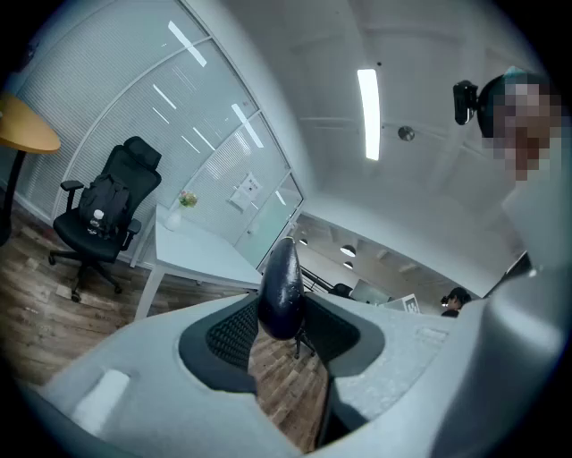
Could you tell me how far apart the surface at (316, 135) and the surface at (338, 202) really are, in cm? Approx. 151.6cm.
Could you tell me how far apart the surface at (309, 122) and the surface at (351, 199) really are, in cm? Approx. 179.2cm.
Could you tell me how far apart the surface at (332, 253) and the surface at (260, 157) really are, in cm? Approx. 532.3cm.
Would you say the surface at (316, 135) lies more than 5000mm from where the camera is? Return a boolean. False
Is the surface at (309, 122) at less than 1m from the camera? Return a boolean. False
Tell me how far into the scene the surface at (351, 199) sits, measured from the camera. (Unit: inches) Approx. 108.9in.
